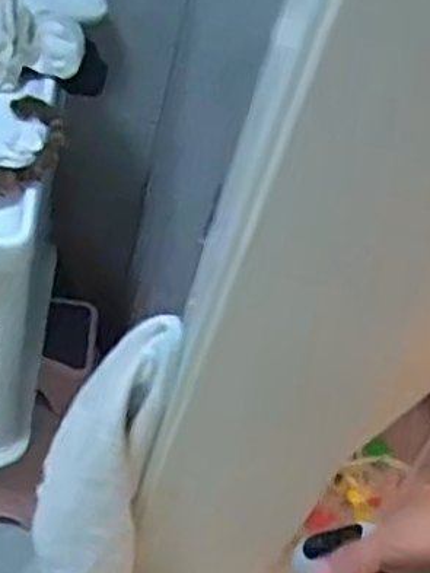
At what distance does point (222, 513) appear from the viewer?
62.88 inches

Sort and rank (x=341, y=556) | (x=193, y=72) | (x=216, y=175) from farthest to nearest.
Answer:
(x=216, y=175)
(x=193, y=72)
(x=341, y=556)

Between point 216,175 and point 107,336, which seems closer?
point 216,175

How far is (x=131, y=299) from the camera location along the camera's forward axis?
1.593 meters

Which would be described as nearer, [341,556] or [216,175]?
[341,556]

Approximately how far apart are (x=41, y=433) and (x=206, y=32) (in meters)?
0.762

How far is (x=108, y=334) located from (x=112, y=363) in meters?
0.836

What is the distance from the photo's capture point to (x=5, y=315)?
3.302 ft

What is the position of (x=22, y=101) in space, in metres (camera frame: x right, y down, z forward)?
(-0.228, -0.220, 1.035)

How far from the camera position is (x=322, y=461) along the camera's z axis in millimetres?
1544

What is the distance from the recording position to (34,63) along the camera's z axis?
1.041 meters

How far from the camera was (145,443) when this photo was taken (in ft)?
2.618

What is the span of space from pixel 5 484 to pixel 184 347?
0.894 m

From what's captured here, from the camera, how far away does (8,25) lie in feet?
3.369

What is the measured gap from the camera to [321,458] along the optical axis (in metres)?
1.544

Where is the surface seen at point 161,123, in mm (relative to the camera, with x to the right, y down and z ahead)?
(-82, -249, 1350)

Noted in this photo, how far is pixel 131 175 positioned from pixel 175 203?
0.294ft

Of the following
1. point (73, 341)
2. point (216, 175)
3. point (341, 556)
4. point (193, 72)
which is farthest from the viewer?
point (73, 341)

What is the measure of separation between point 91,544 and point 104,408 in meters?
0.163

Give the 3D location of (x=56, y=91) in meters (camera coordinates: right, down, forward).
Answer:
(-0.192, -0.237, 1.061)

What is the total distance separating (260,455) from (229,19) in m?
0.724

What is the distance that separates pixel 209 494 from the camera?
5.162ft

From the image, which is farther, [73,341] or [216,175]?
[73,341]
